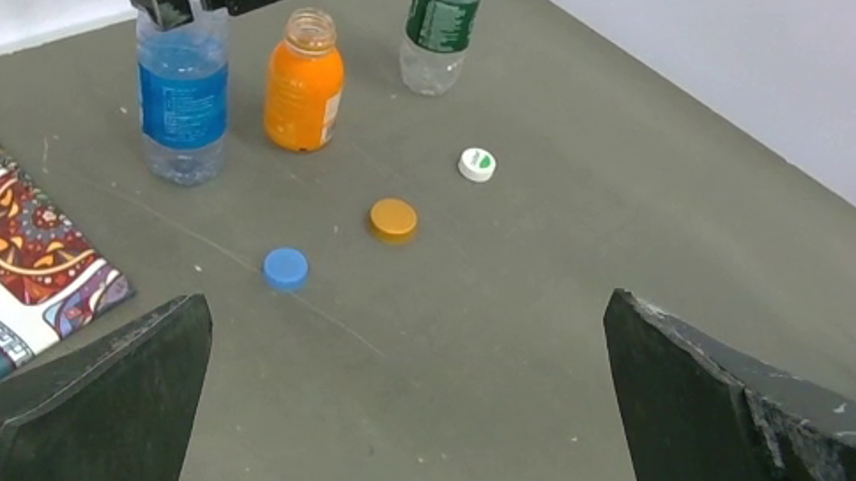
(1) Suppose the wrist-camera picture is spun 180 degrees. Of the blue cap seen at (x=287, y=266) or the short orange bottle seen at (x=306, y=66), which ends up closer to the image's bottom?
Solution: the short orange bottle
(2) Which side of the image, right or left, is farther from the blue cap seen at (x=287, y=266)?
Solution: right
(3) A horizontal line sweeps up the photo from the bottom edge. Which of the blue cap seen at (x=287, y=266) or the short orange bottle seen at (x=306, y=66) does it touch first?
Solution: the blue cap
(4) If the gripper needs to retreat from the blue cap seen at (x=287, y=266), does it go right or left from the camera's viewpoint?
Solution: right
